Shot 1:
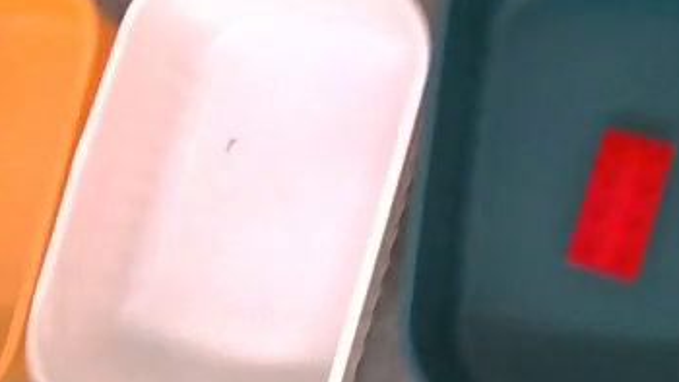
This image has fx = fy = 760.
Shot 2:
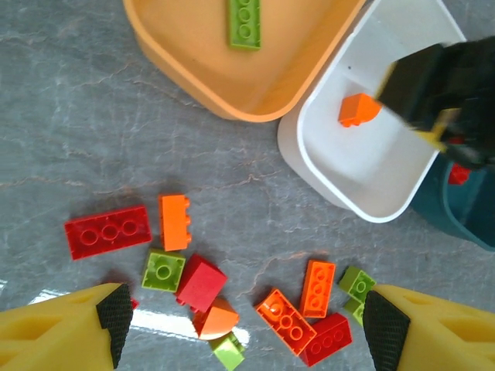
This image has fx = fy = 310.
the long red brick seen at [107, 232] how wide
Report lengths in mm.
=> 33 mm
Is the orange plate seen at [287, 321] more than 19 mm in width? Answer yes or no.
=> yes
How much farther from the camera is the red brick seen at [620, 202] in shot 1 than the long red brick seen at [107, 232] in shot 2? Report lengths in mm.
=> 92 mm
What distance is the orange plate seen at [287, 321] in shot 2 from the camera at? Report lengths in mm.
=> 321 mm
